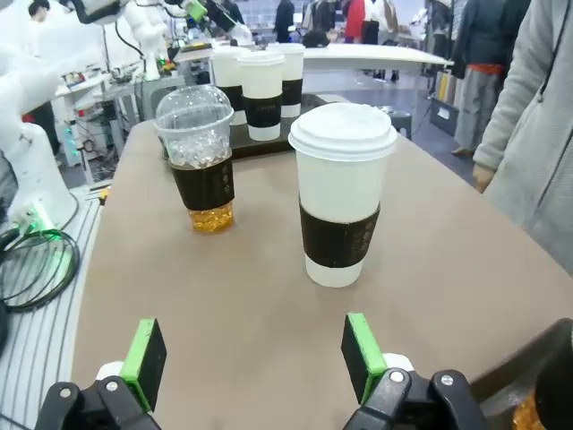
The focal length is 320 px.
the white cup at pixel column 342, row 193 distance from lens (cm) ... 25.3
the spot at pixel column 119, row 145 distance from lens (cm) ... 225.8
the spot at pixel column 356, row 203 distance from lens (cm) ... 26.1
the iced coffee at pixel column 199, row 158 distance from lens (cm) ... 34.0
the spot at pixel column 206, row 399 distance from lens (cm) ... 23.3
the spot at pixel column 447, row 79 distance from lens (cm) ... 290.0
